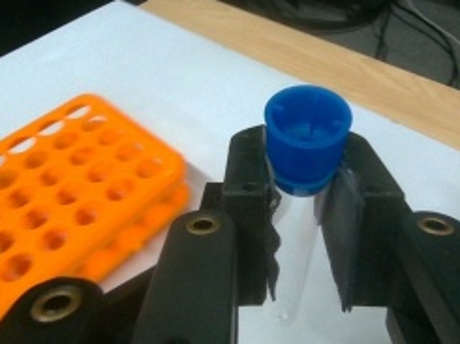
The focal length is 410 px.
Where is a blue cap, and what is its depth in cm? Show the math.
Position in the image: (306, 111)
Edges: (267, 140), (344, 140)
Apparent size = 344 - 267 = 77 px
True size ≈ 1.3 cm
Distance from the camera = focal length * true size / apparent size = 410 * 1.3 / 77 = 6.9 cm
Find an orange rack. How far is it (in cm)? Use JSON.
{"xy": [55, 203], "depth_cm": 24.5}
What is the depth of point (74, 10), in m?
1.120
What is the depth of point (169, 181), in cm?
25.5
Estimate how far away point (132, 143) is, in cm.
27.8
